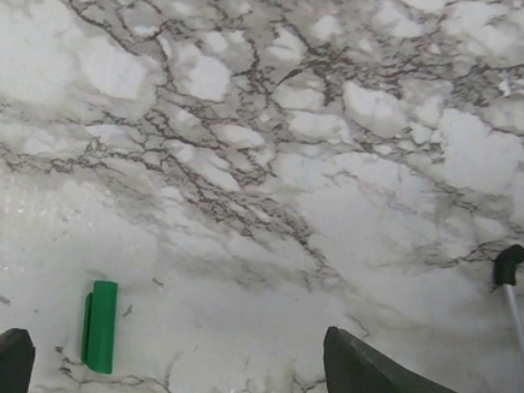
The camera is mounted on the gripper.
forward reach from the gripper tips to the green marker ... 0.059m
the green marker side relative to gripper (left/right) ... left
